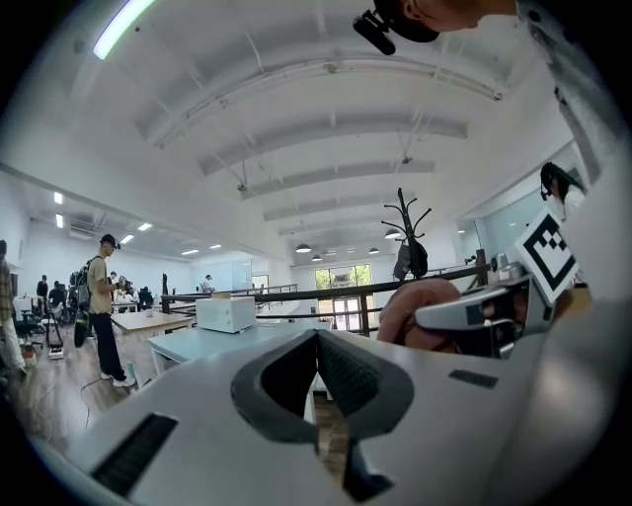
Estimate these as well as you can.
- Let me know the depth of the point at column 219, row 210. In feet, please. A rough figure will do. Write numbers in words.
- Eleven feet.
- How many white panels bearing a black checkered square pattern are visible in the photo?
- One
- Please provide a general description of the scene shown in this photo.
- The photo shows a wide-angle view of a large, bright indoor workspace with a white ceiling and a wooden floor. A gripper occupies the foreground, with tables and a dark railing beyond it. Several people are present, including one wearing a cap and a backpack on the left.
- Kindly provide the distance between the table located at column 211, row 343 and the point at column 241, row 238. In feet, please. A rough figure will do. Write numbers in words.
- Thirteen feet.
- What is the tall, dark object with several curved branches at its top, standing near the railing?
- A coat stand
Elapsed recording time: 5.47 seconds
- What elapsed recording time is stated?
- The stated elapsed recording time is 5.47 seconds.
